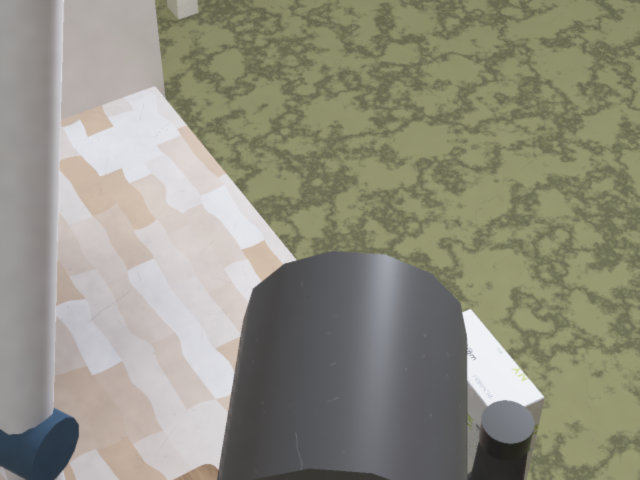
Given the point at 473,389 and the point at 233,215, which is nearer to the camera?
the point at 473,389

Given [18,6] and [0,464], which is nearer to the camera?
[18,6]

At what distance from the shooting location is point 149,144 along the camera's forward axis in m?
1.321

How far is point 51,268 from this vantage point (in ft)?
2.579

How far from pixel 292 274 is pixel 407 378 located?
0.074 metres

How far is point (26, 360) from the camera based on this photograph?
812 millimetres

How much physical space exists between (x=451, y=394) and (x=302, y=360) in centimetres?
6.5

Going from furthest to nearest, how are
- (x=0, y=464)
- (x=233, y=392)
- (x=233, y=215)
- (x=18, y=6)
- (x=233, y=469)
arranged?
(x=233, y=215), (x=0, y=464), (x=18, y=6), (x=233, y=392), (x=233, y=469)

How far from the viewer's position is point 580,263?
240.4 cm

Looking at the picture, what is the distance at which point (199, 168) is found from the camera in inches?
50.99

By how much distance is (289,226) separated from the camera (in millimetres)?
2471

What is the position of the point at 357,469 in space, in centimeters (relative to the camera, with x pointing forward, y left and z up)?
(45.8, -1.4, -8.5)

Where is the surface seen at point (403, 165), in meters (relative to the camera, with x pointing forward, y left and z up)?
(2.598, -0.175, 0.156)

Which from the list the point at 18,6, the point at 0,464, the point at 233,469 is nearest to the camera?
the point at 233,469

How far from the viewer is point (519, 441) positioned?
69.4 centimetres

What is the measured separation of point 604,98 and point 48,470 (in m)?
2.117

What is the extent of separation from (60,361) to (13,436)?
27.3 cm

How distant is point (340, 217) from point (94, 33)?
4.049 feet

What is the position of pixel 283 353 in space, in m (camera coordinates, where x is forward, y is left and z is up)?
(0.506, 0.015, -0.046)

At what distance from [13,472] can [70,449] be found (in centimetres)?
4.3

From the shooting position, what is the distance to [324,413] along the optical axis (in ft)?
1.562

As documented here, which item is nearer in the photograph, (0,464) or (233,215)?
(0,464)

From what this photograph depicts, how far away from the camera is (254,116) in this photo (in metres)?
2.707
